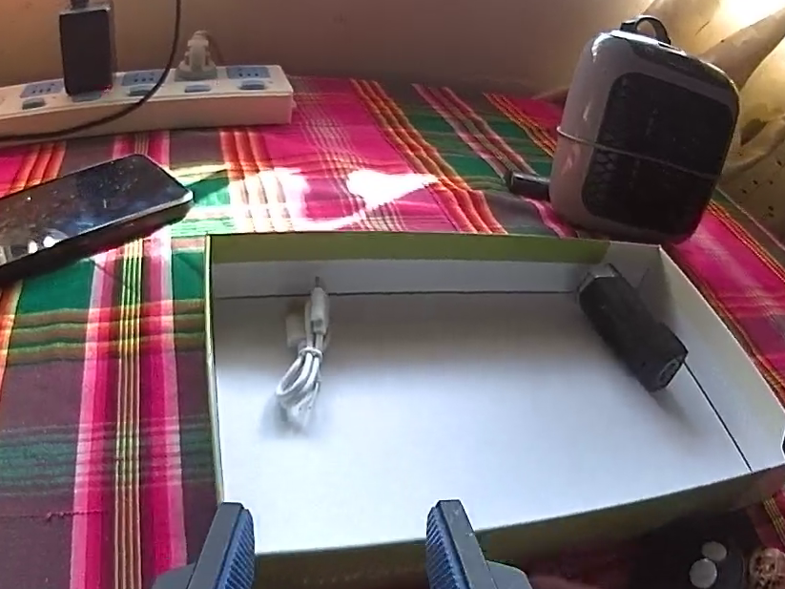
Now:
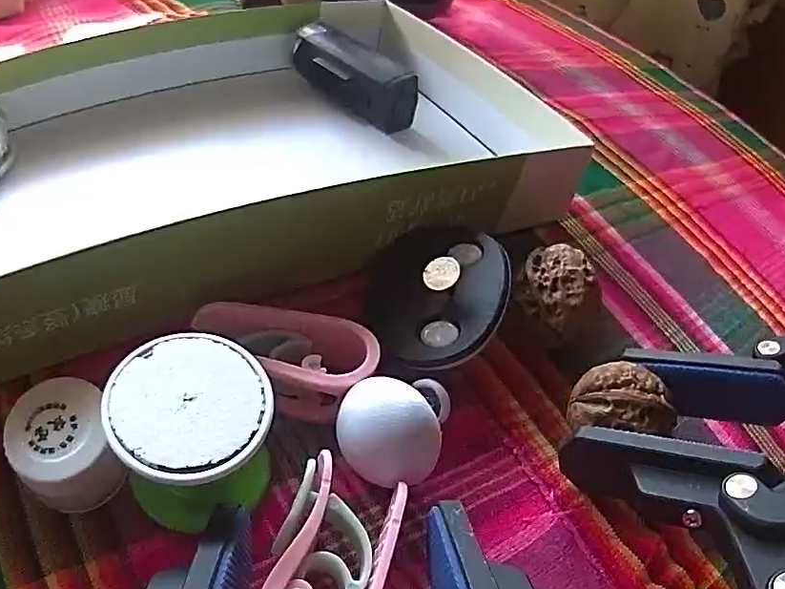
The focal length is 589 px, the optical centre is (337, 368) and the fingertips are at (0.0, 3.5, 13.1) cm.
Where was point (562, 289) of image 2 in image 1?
out of view
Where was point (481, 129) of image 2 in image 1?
[723, 408]
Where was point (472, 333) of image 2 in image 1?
out of view
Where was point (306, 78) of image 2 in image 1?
[588, 317]
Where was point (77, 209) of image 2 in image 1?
[403, 431]
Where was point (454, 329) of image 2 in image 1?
out of view
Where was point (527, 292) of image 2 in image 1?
[747, 586]
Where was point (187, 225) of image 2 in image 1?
[541, 523]
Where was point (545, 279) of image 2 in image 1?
[761, 579]
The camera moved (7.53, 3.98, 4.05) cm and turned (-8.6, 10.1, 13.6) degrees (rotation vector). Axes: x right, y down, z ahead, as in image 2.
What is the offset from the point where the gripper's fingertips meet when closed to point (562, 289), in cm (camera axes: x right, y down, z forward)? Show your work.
In image 1: out of view, so can't triangulate
Depth ≈ 15.2 cm
Right of the camera ≈ 6.1 cm
Down from the camera ≈ -2.2 cm
From the fingertips = (right, down, depth) - fingertips = (6.1, -2.2, 15.2) - (0.0, 3.5, 13.1) = (6.1, -5.7, 2.1) cm
Between the fingers? no
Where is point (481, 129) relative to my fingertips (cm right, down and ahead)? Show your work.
In image 1: (723, 408)
Lens distortion: too large to triangulate
Depth ≈ 23.1 cm
Right of the camera ≈ 6.1 cm
Down from the camera ≈ -10.2 cm
From the fingertips = (right, down, depth) - fingertips = (6.1, -10.2, 23.1) - (0.0, 3.5, 13.1) = (6.1, -13.7, 10.0) cm
Between the fingers? no
